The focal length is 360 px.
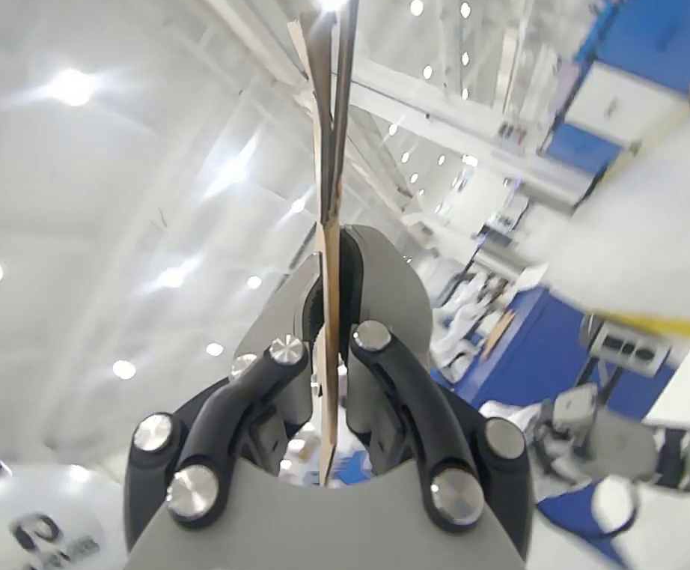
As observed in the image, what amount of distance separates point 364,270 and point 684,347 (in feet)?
8.072

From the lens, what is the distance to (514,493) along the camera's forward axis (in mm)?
66

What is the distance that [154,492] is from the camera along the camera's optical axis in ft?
0.211

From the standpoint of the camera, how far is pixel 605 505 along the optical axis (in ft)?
1.784

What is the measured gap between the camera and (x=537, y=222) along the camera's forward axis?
5599 millimetres

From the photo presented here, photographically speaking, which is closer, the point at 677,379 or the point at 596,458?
the point at 596,458

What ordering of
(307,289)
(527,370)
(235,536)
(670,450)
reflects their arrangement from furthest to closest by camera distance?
(527,370)
(670,450)
(307,289)
(235,536)

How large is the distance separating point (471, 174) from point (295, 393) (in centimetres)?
652.0

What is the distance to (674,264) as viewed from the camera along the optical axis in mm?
2371

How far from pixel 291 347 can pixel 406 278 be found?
0.042m

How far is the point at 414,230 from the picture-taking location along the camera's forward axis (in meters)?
6.339

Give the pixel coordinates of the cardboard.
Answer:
(334, 127)

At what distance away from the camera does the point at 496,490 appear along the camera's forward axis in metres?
0.067

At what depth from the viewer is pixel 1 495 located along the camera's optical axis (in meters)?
0.257

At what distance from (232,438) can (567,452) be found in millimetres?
312

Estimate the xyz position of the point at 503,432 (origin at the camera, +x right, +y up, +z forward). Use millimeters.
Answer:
(32, -29, 75)

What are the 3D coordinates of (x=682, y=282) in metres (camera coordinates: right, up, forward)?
(2.014, 0.012, 2.159)

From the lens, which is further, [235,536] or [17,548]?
[17,548]
